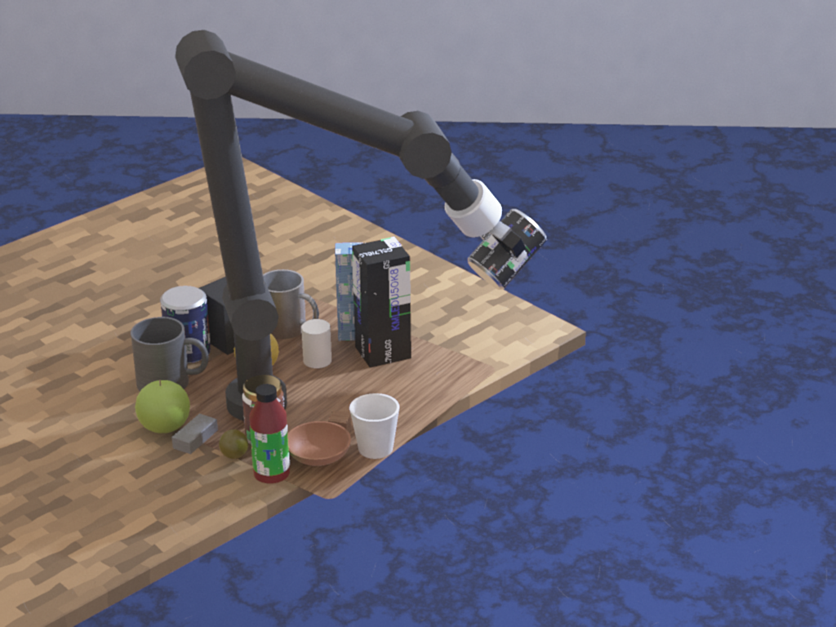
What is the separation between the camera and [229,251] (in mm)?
2584

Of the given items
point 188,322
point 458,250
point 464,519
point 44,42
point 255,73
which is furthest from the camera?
point 44,42

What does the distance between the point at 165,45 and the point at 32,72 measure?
46.8 centimetres

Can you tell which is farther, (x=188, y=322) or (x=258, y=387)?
(x=188, y=322)

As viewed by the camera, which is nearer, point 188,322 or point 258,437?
point 258,437

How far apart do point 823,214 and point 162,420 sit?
10.093 ft

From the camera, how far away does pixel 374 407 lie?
2659 millimetres

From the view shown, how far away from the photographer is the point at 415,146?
98.71 inches

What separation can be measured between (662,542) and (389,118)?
5.643 feet

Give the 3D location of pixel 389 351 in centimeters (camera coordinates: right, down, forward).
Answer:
(-4.6, 6.2, 285.2)

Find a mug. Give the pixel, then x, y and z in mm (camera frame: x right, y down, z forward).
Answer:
(289, 302), at (-213, -18, 2899)

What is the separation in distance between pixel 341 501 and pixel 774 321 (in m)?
1.380

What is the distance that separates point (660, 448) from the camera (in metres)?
4.230

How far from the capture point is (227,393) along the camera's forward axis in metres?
2.734

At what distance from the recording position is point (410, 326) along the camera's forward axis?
2.843 m

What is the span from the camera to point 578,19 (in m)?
5.620

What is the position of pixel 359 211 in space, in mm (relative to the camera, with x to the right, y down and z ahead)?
(-176, -309, 5295)

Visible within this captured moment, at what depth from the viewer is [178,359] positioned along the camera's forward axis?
109.07 inches
